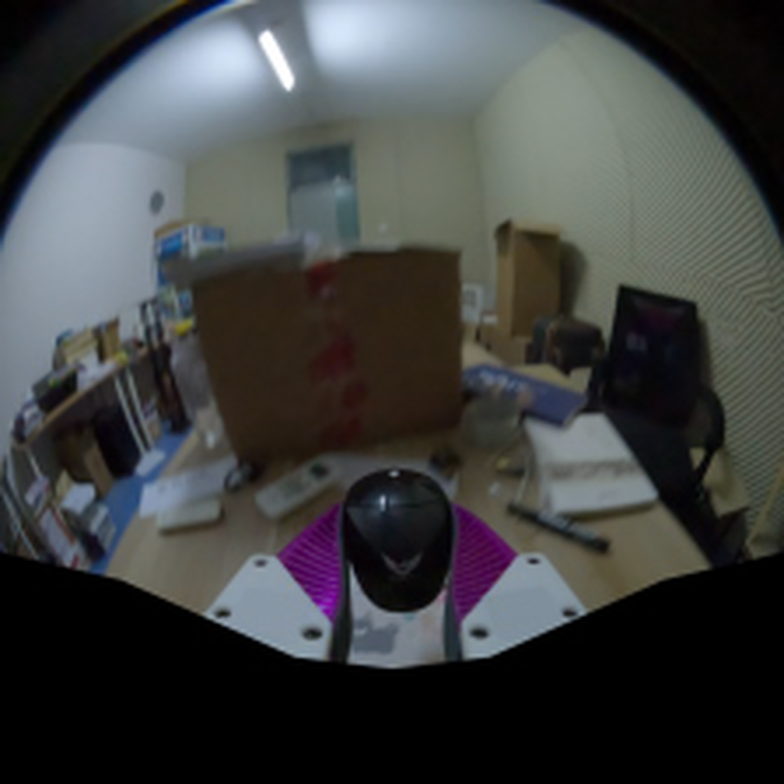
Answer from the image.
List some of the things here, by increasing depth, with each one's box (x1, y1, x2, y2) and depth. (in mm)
- black pen: [508, 504, 609, 553], 292 mm
- white remote control: [158, 497, 220, 532], 358 mm
- white book: [525, 413, 658, 514], 378 mm
- white paper sheet: [140, 455, 234, 518], 395 mm
- white remote control: [256, 458, 340, 522], 416 mm
- cardboard box: [192, 248, 462, 462], 455 mm
- clear plastic container: [462, 396, 522, 448], 474 mm
- clear plastic container: [172, 332, 224, 448], 476 mm
- cardboard box: [497, 220, 560, 336], 1768 mm
- cardboard box: [476, 322, 532, 368], 2033 mm

